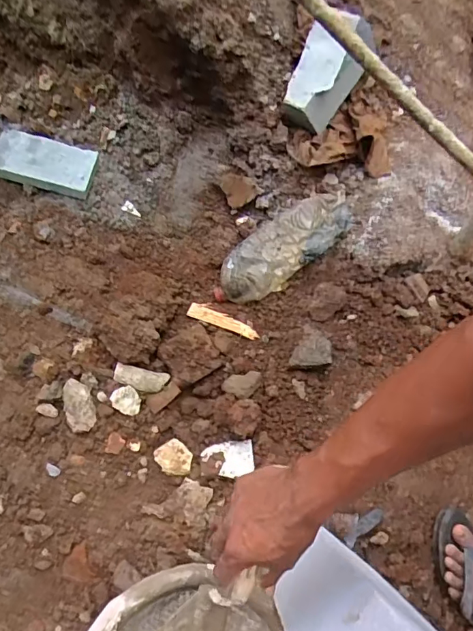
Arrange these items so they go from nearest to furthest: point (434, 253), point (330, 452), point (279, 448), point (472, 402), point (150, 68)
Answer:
point (472, 402)
point (330, 452)
point (279, 448)
point (434, 253)
point (150, 68)

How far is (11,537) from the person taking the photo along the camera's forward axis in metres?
0.789

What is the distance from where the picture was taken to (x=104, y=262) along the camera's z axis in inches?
39.16

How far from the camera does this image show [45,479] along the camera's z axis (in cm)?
81.0

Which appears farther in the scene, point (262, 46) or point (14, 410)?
point (262, 46)

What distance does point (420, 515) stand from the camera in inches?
32.95

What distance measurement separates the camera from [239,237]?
1.036 meters

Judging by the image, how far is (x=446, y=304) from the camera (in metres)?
0.995

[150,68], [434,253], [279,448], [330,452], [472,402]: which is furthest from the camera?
[150,68]

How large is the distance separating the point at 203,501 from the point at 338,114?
83.9 cm

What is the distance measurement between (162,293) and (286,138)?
1.476 feet

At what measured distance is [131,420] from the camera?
85.2cm

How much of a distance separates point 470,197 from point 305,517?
3.004 feet

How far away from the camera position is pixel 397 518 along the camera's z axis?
32.13 inches

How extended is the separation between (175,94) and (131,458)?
2.705 feet

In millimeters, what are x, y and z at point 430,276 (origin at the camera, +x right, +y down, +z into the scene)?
(403, -81, 1008)

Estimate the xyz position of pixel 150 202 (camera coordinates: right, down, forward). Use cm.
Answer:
(-19.3, -25.5, 109.4)

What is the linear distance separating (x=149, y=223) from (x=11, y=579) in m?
0.706

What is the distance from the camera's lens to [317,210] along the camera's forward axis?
3.183 ft

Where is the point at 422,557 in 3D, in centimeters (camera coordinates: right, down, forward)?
(31.1, 40.4, 80.6)

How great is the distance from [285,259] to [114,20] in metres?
0.663

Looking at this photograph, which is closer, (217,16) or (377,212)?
(217,16)

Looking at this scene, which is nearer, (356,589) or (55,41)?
(356,589)
